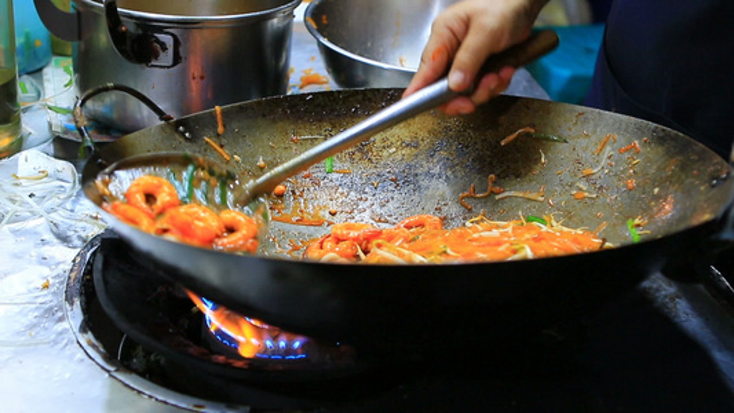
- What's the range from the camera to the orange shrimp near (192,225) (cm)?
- About 78.8 cm
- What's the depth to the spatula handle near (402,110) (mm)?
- About 902 mm
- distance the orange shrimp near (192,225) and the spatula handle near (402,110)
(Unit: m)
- About 0.222 m
